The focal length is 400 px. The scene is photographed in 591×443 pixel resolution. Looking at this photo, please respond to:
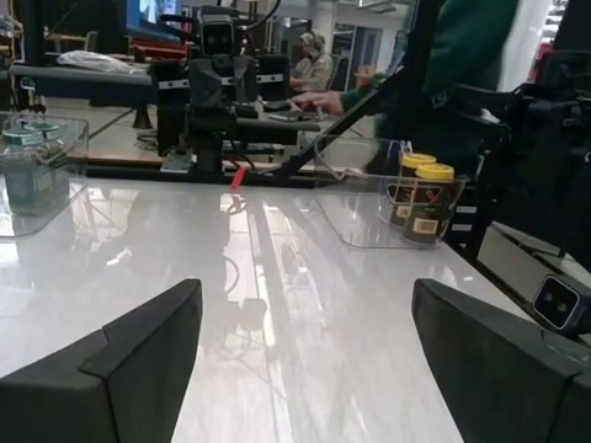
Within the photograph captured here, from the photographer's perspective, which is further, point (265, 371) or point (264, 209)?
point (264, 209)

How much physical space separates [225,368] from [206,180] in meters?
0.47

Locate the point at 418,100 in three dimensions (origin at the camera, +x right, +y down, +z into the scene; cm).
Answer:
(22.7, -22.6, 75.9)

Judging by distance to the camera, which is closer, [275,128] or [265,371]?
[265,371]

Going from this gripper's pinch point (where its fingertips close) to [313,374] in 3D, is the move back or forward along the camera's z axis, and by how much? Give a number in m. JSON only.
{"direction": "forward", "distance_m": 0.214}

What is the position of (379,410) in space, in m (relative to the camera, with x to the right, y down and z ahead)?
(0.062, 0.141, 0.299)

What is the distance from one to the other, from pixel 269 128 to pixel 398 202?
2.083 feet

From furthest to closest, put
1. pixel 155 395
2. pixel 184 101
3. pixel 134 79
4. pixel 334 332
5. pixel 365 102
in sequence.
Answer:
1. pixel 134 79
2. pixel 365 102
3. pixel 184 101
4. pixel 334 332
5. pixel 155 395

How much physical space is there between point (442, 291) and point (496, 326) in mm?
20

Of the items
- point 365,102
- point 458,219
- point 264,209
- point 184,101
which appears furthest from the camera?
point 458,219

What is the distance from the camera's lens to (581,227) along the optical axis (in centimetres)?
296.6

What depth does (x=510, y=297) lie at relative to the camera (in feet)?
1.59

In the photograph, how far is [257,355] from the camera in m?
0.34

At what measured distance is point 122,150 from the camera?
838mm

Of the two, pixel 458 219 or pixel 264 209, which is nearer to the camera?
pixel 264 209

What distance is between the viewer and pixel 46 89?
0.99 meters

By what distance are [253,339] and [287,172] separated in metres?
0.47

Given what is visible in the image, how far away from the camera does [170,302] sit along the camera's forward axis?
8.7 cm

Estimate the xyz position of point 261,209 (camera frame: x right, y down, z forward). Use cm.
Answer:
(-5.6, -1.9, 64.6)

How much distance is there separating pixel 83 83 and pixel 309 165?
0.66 m

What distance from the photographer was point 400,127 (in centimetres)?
77.9

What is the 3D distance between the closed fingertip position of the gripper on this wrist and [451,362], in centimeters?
3.8

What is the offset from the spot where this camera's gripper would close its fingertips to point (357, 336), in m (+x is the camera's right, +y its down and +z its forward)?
(0.054, 0.088, 0.267)

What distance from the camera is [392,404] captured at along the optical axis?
0.31 metres

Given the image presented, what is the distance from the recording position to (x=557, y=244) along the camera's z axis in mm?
3298

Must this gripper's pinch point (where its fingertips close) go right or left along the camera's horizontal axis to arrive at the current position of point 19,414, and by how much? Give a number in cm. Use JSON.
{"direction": "left", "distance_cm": 3.2}

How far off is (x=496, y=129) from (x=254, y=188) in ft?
1.55
